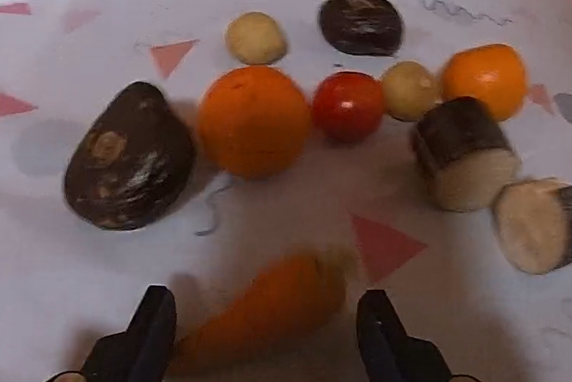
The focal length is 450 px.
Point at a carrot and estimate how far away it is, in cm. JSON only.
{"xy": [298, 291], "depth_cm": 11.0}
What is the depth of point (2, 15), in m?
0.224
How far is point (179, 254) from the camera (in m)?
0.137
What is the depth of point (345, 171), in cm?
16.4
